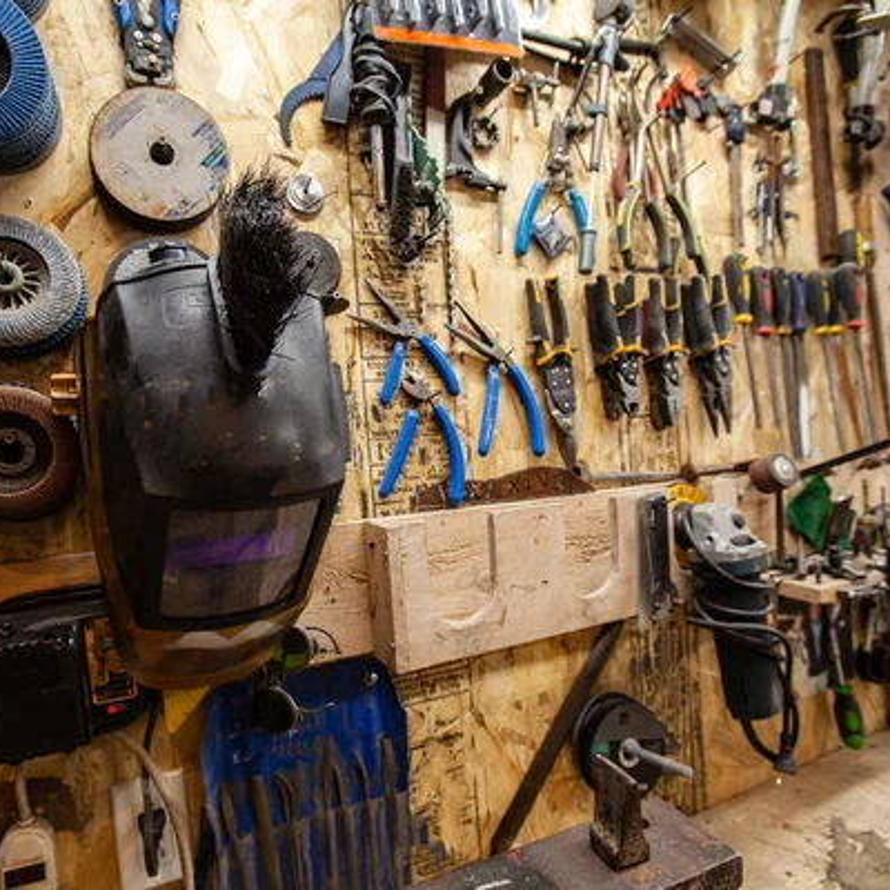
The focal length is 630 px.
### For real, which is bigger: the screwdriver near <786, 348> or the pair of pliers near <555, 361>? Use a full sentence.
Between the pair of pliers near <555, 361> and the screwdriver near <786, 348>, the bigger item is the screwdriver.

### how long is the thing, the dark welding mask
Use a full sentence.
The overall length of the dark welding mask works out to 28.3 centimeters.

### Need the closer of the dark welding mask and the wooden plank near <499, 577> to the camera. Use a full sentence.
Of the wooden plank near <499, 577> and the dark welding mask, the one nearer the lens is the dark welding mask.

